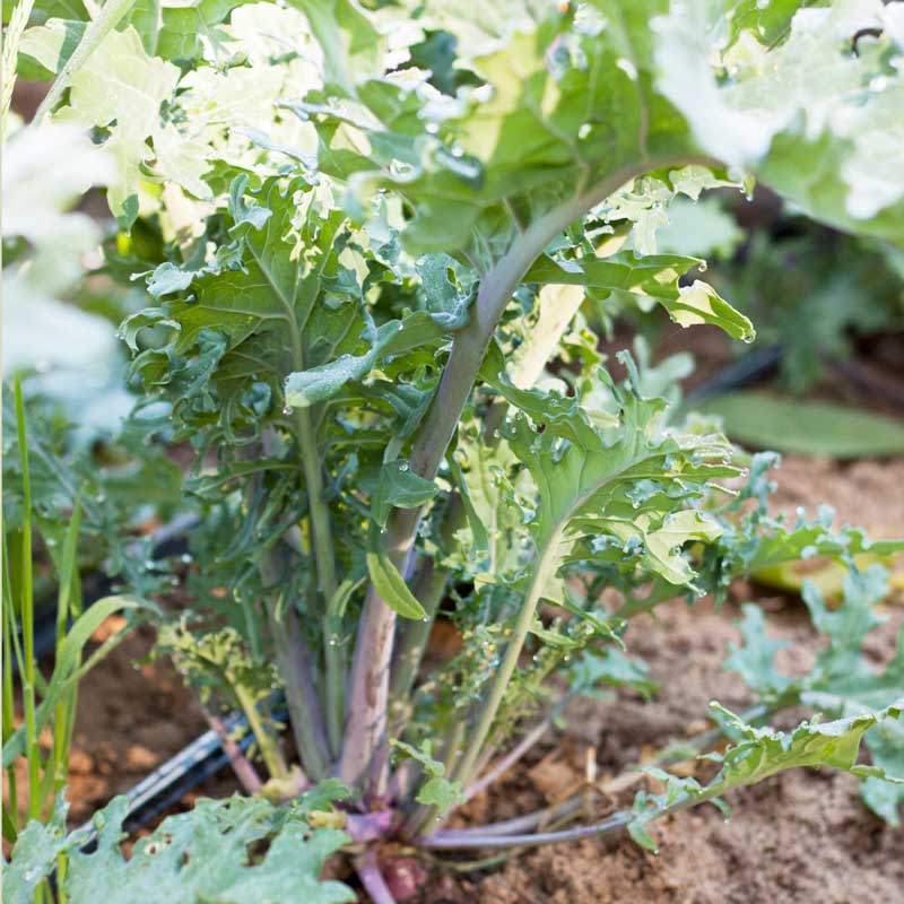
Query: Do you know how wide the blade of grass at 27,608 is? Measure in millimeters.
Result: 4
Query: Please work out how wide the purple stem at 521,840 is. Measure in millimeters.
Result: 6
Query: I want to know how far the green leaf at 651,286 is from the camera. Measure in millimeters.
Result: 641
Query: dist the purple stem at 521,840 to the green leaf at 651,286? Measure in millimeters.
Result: 308
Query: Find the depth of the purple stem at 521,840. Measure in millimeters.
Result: 807
